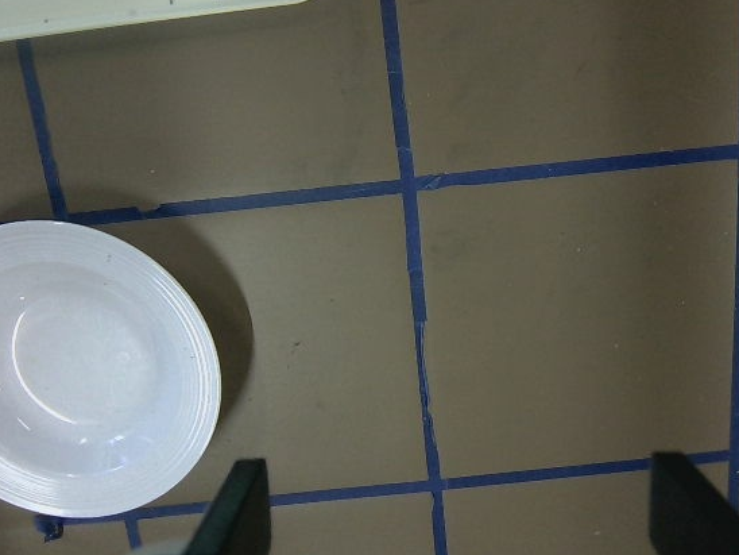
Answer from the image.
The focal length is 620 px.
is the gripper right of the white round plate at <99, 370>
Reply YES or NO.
YES
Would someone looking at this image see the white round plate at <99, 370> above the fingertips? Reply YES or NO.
YES
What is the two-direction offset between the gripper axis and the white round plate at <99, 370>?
244 mm left, 65 mm down
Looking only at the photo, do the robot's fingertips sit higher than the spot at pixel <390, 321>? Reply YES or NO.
NO
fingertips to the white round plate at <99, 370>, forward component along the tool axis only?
around 300 mm
